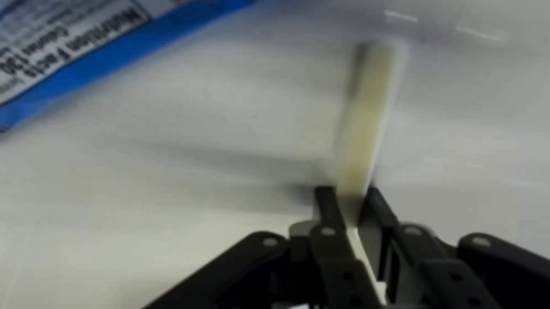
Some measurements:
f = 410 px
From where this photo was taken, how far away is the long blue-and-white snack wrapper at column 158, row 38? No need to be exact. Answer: That's 0.10 metres.
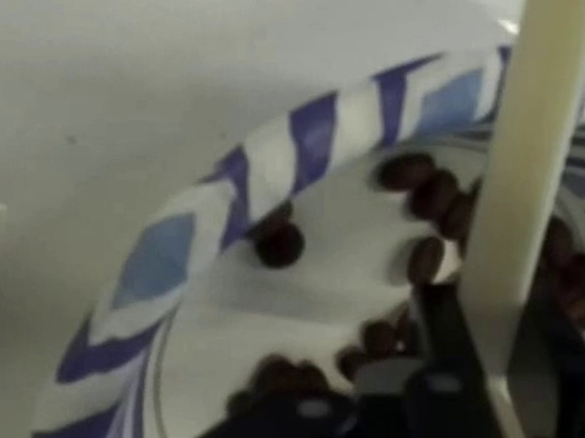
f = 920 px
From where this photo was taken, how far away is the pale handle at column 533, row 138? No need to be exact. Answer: That's 0.14 metres.
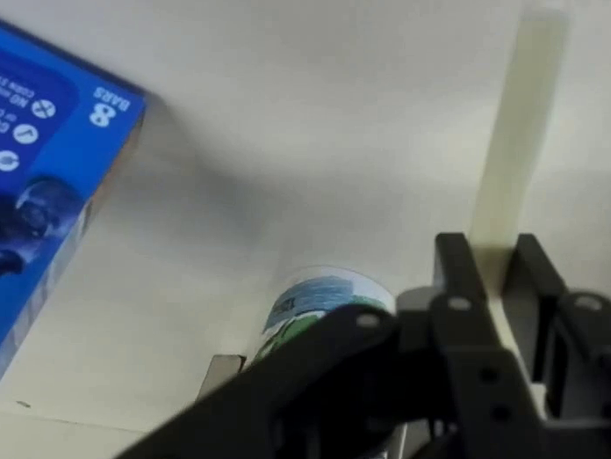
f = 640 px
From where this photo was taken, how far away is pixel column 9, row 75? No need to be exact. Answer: That's 0.22 metres.
